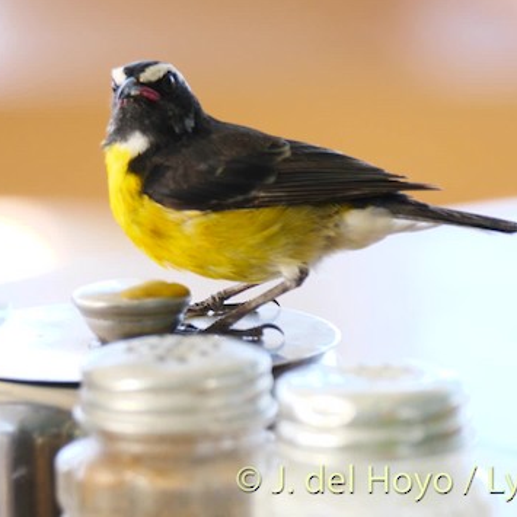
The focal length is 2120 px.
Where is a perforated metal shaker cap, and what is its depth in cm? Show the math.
Location: (176, 386)
Edges: (80, 389), (271, 383)
Apparent size = sqrt((271 - 80)^2 + (389 - 383)^2) = 191 px
Actual size: about 4.1 cm
Distance from the camera = focal length * actual size / apparent size = 2120 * 4.1 / 191 = 45.5 cm
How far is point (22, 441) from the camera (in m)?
0.514
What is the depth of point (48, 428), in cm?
51.1
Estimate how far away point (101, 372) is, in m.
0.460
